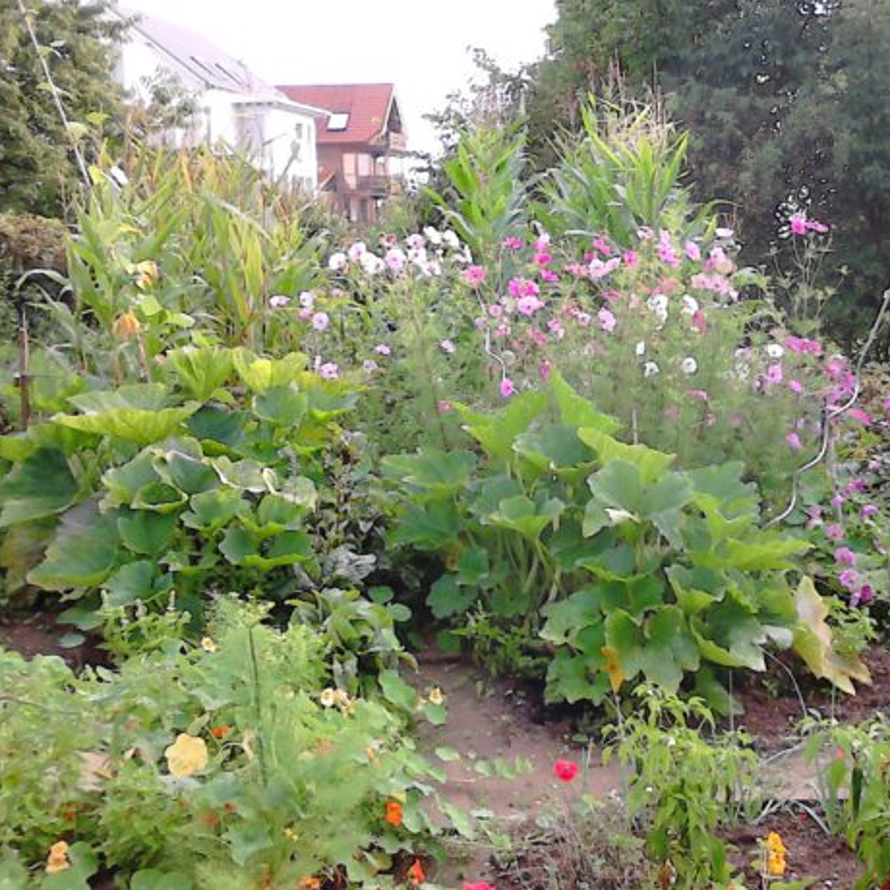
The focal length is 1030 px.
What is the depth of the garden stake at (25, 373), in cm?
307.4
